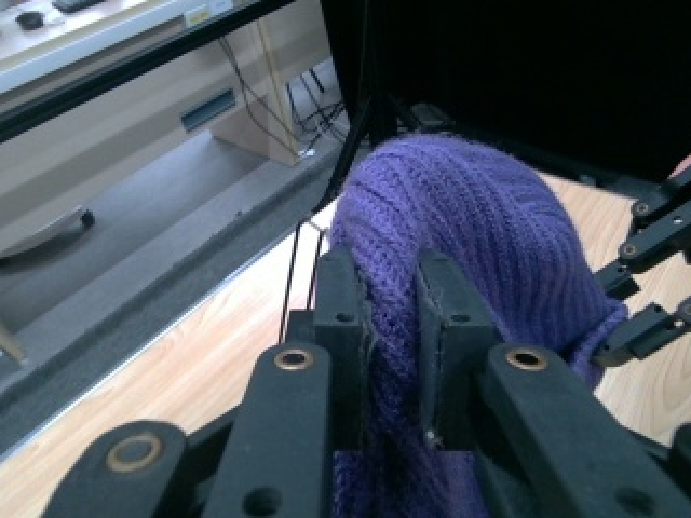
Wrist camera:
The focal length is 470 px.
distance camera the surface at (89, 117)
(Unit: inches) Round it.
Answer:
49
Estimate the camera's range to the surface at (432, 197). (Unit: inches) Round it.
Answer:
5
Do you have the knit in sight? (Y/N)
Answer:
Y
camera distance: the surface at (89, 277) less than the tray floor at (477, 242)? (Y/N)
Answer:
Not in the image
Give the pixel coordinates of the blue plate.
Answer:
No blue plate in this image
